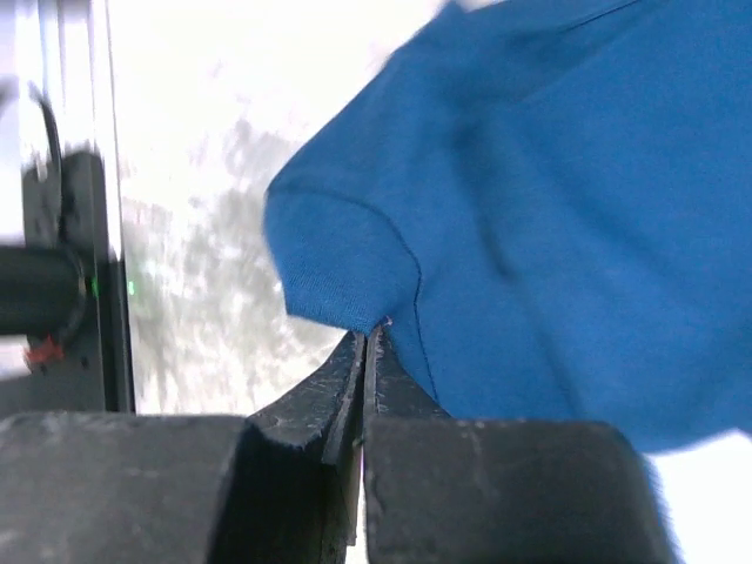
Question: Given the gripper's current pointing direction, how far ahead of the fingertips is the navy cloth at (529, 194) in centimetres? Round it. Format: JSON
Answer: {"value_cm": 8}

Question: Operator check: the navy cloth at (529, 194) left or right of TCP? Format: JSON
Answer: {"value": "right"}

